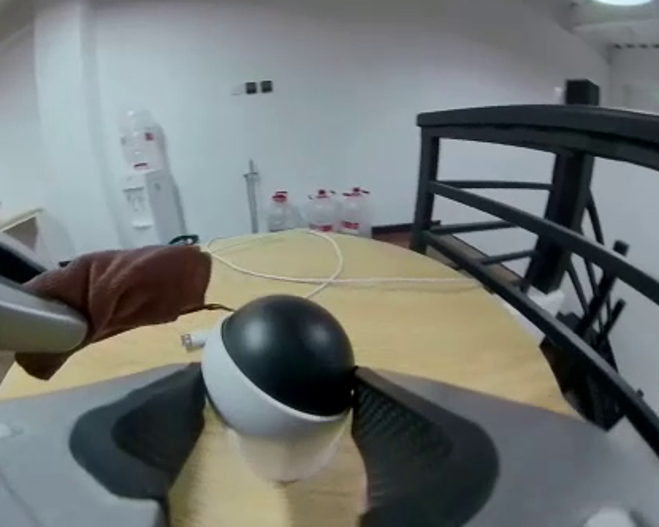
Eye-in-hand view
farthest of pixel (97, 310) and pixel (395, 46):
Pixel (395, 46)
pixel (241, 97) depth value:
143 cm
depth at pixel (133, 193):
127 cm
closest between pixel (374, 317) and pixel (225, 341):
Pixel (225, 341)
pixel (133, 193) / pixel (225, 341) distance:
184 cm
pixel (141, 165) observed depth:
125 cm
